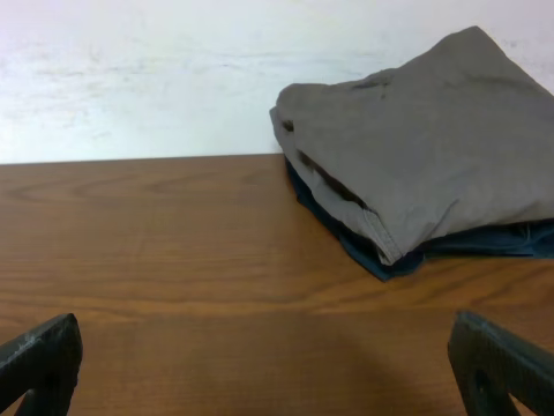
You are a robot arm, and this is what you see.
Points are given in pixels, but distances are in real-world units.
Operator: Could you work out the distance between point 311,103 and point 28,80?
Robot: about 42.9 cm
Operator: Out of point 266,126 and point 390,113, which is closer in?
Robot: point 390,113
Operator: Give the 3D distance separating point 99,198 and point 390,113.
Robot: about 38.7 cm
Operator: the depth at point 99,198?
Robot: about 50.2 cm
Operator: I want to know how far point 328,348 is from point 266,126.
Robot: about 39.2 cm
